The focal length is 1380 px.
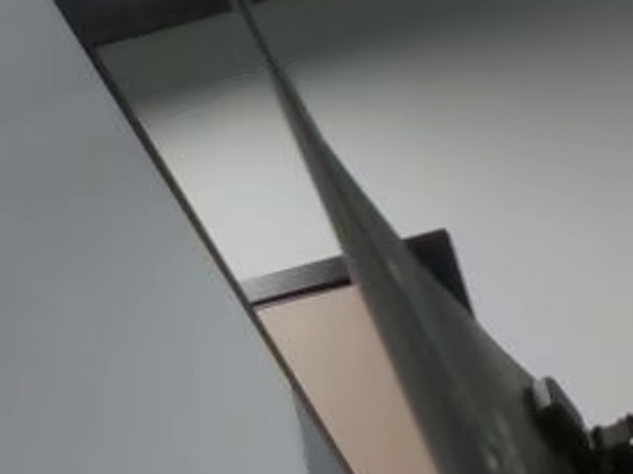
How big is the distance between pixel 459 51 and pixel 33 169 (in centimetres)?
186.8

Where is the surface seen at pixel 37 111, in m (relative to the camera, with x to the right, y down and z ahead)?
(-0.137, -0.062, 0.685)

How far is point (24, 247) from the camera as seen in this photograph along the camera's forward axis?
1.950 feet

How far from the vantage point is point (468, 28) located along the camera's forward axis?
2.478 metres

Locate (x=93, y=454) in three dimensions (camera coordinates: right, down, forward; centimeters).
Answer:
(-9.8, 9.5, 59.6)

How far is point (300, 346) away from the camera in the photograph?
213.4cm

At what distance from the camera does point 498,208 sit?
2262 mm

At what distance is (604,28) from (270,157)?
59.9cm

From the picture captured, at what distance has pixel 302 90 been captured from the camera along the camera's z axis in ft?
8.158

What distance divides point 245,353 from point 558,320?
1.181m

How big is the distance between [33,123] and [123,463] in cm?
17.1

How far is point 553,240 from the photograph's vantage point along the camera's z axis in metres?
2.210

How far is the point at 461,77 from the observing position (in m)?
2.421

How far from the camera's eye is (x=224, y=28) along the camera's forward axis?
262.8cm

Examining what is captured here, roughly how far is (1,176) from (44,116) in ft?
0.356

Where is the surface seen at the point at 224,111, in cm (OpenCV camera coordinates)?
(-16.6, -22.4, 250.5)

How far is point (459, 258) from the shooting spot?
7.319 feet

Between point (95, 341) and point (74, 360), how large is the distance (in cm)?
4.4
